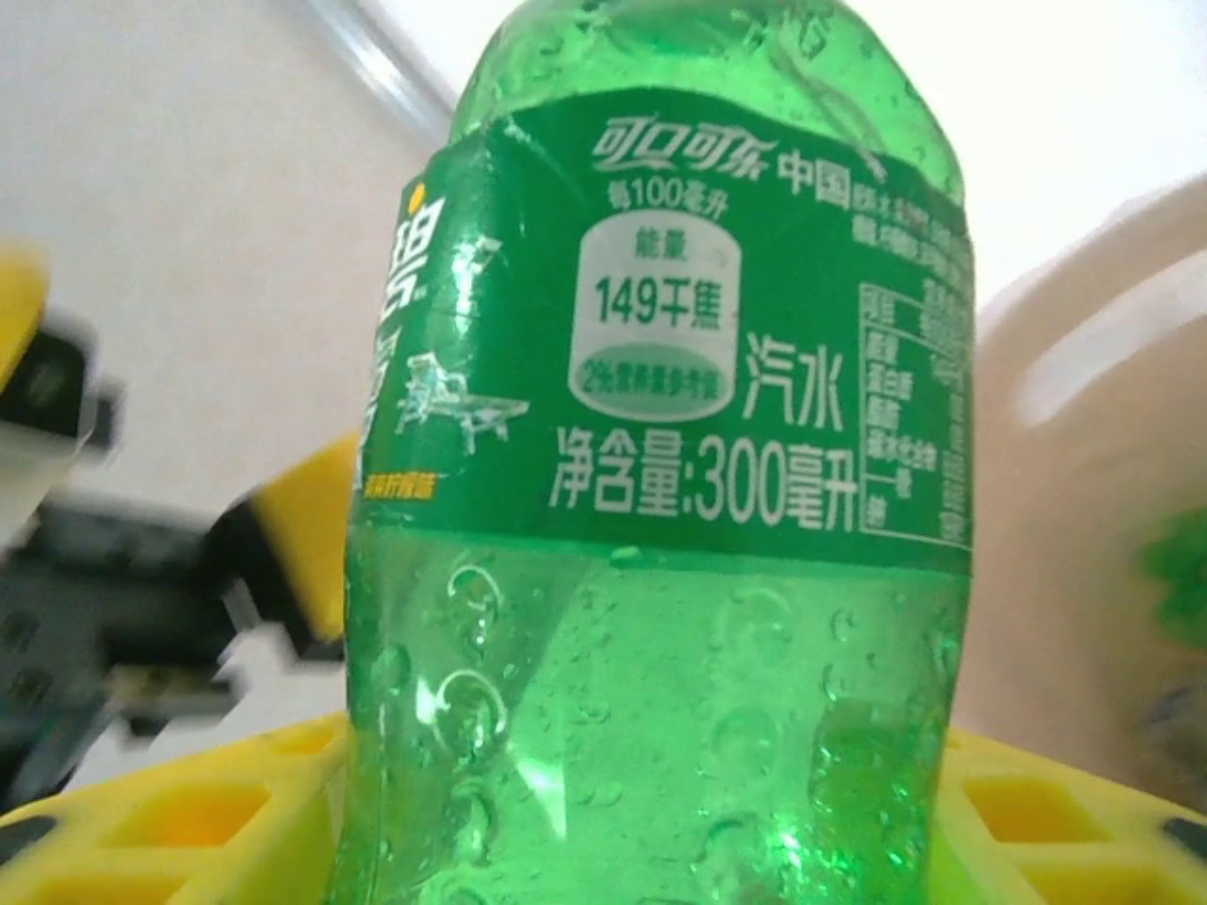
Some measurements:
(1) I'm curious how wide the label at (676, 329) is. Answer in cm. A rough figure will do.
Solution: It measures about 3 centimeters.
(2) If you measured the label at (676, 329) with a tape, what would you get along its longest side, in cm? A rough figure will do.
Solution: It's 5 centimeters long.
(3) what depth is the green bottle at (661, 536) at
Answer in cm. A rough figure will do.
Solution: About 5 centimeters from the camera.
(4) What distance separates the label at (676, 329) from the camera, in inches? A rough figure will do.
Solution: 2 inches from the camera.
